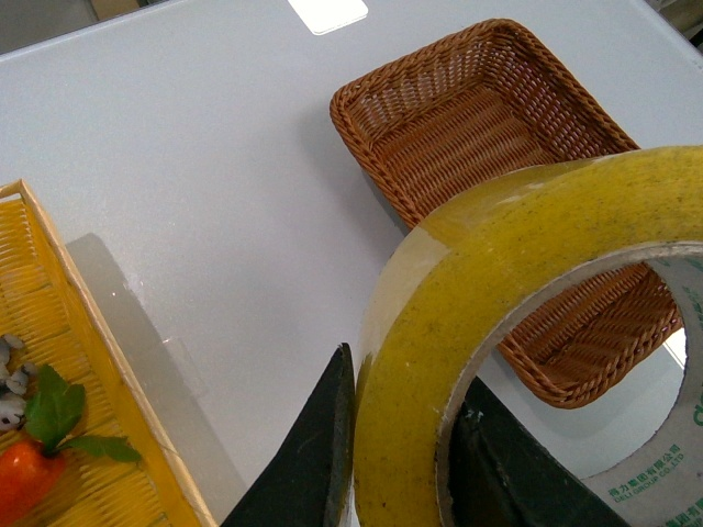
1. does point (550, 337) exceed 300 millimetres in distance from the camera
Yes.
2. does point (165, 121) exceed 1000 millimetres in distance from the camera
No.
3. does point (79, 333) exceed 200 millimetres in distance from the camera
Yes.
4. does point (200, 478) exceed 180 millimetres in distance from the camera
Yes.
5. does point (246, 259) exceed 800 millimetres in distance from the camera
No.
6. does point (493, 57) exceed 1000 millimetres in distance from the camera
No.
